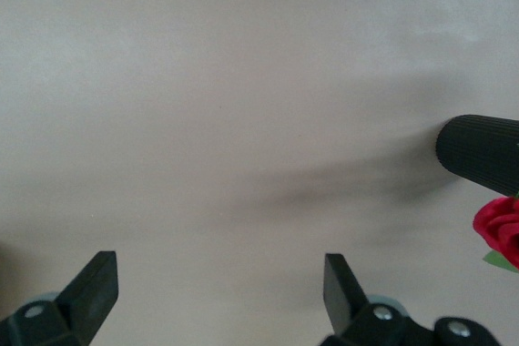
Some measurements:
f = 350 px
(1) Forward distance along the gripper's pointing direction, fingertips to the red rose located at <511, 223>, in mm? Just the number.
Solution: 53
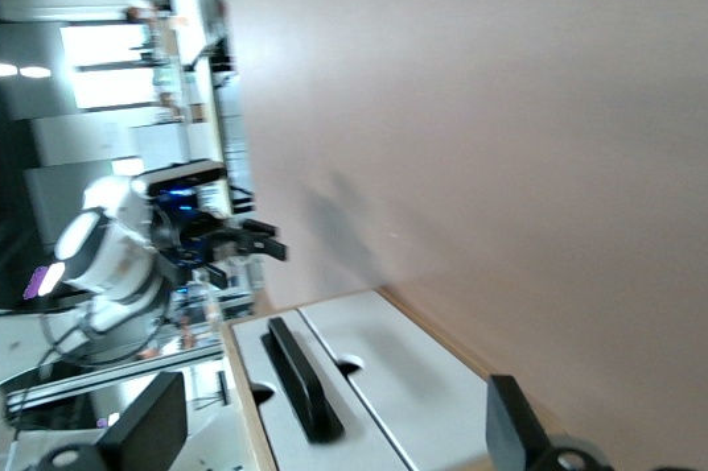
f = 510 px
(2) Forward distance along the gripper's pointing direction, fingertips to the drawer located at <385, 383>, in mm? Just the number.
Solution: 273
